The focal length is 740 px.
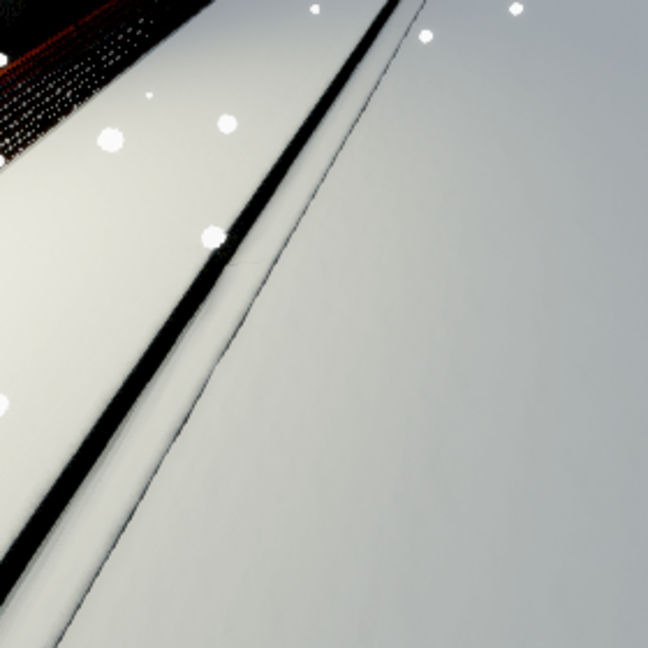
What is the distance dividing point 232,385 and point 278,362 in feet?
1.03

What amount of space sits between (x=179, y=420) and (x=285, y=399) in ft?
2.17

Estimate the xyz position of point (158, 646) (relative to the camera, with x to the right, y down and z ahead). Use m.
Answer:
(-0.69, 1.37, 3.59)

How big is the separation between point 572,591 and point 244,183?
442 centimetres

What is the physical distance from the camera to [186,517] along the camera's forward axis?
13.5ft

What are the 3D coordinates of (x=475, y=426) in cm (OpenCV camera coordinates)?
(78, 50, 377)

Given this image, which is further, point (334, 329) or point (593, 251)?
point (334, 329)

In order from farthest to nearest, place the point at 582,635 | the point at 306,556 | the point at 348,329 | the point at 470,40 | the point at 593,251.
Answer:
1. the point at 470,40
2. the point at 348,329
3. the point at 593,251
4. the point at 306,556
5. the point at 582,635

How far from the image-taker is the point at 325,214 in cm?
611

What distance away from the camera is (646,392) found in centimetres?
350

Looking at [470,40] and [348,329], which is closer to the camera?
[348,329]

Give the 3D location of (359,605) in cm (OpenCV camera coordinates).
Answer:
(17, 115, 333)

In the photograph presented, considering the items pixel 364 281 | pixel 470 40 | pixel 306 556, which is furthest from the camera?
pixel 470 40

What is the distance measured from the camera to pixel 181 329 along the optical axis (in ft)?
17.7

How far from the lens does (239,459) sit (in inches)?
168

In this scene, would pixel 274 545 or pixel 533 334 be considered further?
pixel 533 334

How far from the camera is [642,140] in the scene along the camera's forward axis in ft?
16.9

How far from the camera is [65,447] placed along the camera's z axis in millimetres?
4472

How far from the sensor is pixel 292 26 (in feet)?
33.5

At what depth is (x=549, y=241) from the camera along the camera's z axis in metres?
4.64

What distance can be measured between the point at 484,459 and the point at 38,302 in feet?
13.2

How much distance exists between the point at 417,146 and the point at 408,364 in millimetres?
2807

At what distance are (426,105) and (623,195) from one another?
2.85 metres
